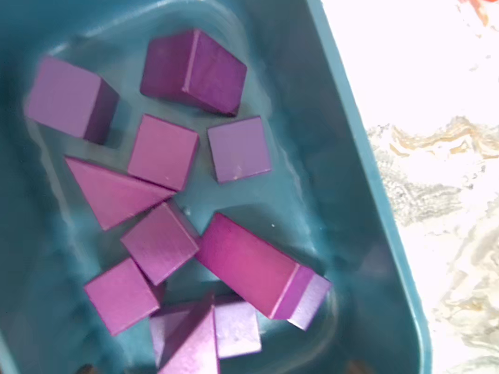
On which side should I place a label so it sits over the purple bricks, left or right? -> left
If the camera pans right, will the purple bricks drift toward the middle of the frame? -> no
